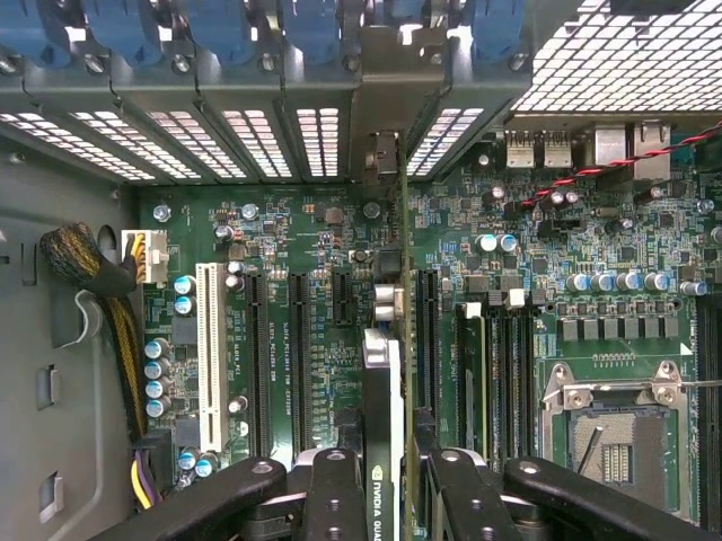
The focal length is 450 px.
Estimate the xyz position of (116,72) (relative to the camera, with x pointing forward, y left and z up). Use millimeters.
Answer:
(105, 58, 48)

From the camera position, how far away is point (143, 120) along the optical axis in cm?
12.5

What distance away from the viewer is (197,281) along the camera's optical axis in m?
0.202

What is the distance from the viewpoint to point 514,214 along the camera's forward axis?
0.726ft

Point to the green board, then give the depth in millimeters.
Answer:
[306,242], 217 millimeters

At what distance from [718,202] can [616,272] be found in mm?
66

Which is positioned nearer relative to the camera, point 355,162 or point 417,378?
point 355,162

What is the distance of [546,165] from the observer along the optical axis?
0.207 m

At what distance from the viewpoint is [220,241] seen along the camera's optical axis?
212mm

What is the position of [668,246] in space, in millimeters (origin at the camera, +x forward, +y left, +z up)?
(225, -158, 15)

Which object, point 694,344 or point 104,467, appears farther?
point 694,344

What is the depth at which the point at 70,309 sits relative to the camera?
0.537ft

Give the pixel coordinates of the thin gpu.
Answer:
[384,384]

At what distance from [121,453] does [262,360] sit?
0.076 metres

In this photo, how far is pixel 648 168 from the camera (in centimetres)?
19.4

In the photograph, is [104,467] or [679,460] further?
[679,460]

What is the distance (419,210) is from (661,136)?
0.365 ft

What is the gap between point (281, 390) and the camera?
0.707 feet

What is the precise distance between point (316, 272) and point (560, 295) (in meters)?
0.122
